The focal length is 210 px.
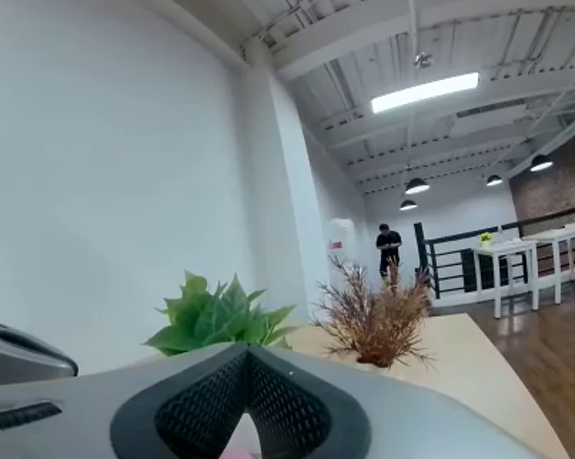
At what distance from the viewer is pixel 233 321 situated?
0.25 metres

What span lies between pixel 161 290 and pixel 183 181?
1.562ft

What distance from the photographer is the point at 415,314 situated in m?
0.33

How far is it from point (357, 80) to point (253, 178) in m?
1.81

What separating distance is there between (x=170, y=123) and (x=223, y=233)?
589mm

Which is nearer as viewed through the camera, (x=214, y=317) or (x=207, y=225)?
(x=214, y=317)

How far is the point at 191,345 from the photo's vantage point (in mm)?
216

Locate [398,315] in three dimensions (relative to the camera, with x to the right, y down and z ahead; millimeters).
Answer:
(182, 137, 323)

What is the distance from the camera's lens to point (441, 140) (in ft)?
11.09

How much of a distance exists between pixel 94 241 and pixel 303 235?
103.9cm

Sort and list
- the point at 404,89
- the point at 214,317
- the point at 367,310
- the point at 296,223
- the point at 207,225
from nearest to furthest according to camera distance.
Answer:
the point at 214,317
the point at 367,310
the point at 207,225
the point at 296,223
the point at 404,89

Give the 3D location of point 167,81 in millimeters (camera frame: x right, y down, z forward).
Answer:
(-570, -745, 839)

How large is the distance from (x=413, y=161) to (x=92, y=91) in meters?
4.44

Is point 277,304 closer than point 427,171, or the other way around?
point 277,304

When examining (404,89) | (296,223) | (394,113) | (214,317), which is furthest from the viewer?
(394,113)

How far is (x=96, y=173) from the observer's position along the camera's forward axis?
0.54 metres

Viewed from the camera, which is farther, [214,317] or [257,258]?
[257,258]

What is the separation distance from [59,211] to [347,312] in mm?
799

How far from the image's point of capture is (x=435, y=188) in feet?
12.91

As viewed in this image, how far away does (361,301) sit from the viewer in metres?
0.35

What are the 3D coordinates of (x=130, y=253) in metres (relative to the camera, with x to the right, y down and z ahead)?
(-0.535, 0.083, 0.617)

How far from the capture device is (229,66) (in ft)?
4.35

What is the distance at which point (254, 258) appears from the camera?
1234 mm
